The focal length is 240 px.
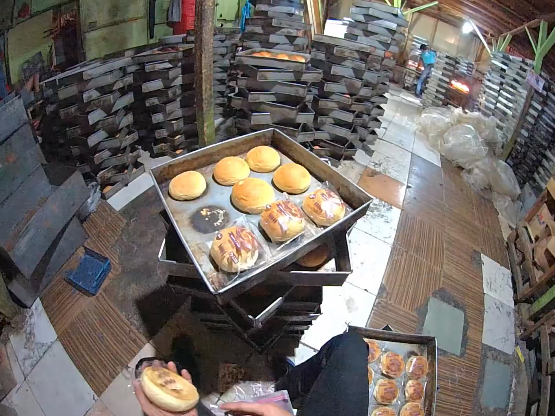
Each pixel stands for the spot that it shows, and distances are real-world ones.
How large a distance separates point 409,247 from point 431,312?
1.442ft

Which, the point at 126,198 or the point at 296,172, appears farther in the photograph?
the point at 126,198

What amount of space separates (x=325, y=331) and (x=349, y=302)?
0.19m

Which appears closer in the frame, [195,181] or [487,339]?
[195,181]

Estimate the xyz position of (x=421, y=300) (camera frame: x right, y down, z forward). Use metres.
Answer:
(0.773, 0.491, 1.062)

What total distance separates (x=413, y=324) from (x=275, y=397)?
2.856 feet

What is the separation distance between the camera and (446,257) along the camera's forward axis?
1283 millimetres

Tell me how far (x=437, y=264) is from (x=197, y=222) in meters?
1.42

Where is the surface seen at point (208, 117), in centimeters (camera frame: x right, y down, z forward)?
(-44.5, -58.1, 143.1)

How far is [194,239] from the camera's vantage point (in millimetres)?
483

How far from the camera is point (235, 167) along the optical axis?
0.62 metres

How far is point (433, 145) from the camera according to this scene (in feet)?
7.95

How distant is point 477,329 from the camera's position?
35.21 inches

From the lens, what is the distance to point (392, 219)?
4.904 feet

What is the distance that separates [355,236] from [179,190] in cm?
107.1

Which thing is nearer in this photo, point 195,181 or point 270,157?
point 195,181

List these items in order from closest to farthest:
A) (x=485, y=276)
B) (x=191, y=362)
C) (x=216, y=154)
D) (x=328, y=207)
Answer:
(x=328, y=207)
(x=216, y=154)
(x=191, y=362)
(x=485, y=276)

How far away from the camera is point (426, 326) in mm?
947

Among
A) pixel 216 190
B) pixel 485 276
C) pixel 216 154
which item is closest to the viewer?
pixel 216 190

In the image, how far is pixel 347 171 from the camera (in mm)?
1782

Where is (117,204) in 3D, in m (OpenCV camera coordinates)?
(-1.077, -0.035, 1.365)

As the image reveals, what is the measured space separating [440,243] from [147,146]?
2449mm

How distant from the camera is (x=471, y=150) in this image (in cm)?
197.7
